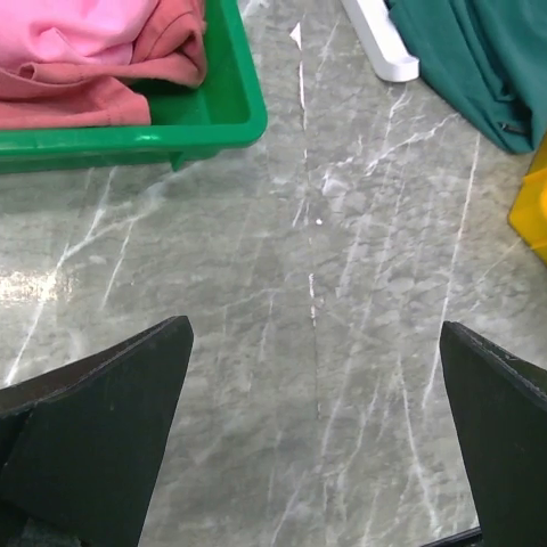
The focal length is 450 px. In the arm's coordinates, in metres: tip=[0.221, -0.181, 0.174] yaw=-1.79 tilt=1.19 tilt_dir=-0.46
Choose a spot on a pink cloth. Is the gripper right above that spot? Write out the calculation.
Pink cloth: pixel (13, 33)
Spot straight below the gripper: (190, 354)
Gap right in the picture: about -0.111 m
Gap up in the picture: about 0.136 m
Picture right, in the arm's axes = (cos(yaw), sin(yaw)) = (cos(-1.79), sin(-1.79)) = (-0.217, -0.976)
Picture up, in the arm's axes = (-sin(yaw), cos(yaw)) = (0.976, -0.217)
Move = gap right * picture right + gap up * picture up = -0.111 * (-0.217, -0.976) + 0.136 * (0.976, -0.217) = (0.157, 0.079) m
Target = tip + move = (0.221, -0.181) + (0.157, 0.079) = (0.378, -0.102) m
Distance to move = sqrt(0.157^2 + 0.079^2) = 0.176 m
Lined up (within 0.02 m)? 0.176 >= 0.02, so no
